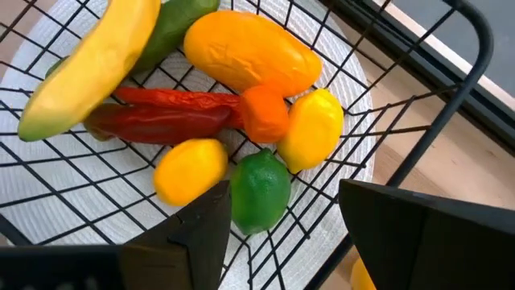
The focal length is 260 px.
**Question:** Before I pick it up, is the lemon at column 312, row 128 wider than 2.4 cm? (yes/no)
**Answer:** yes

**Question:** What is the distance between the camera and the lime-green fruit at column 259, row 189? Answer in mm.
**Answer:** Roughly 195 mm from the viewpoint.

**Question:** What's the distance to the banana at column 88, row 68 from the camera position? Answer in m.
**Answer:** 0.18 m from the camera.

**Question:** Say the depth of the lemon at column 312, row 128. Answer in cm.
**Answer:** It's about 20 cm away.

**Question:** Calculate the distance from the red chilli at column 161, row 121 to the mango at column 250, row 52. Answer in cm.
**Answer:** It's about 9 cm.

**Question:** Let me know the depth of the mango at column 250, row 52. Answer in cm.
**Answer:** Its depth is about 20 cm.

